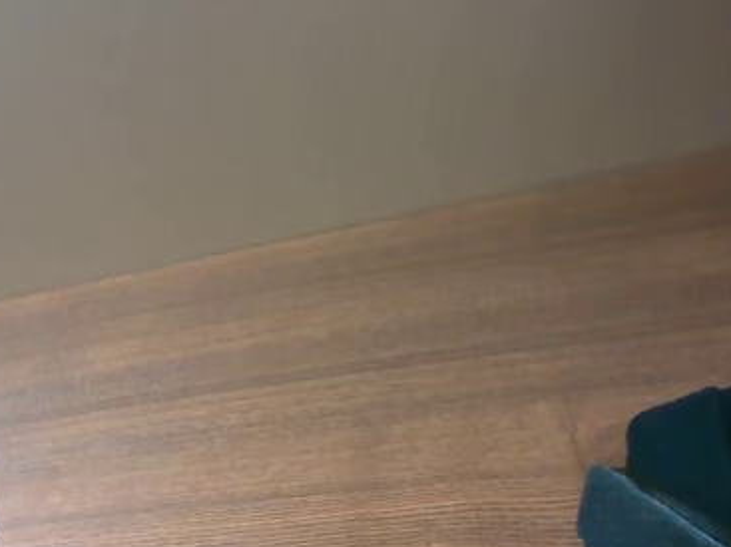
pixel <234, 134> camera range: 57 cm
distance pixel <48, 444> to pixel <702, 536>: 44 cm
pixel <568, 430>-pixel <180, 428> closer to camera: Pixel <568, 430>
viewer distance to pixel <333, 436>: 38 cm
front-most of pixel <702, 536>, pixel <321, 311>: Pixel <702, 536>
measured depth of pixel <48, 444>: 42 cm
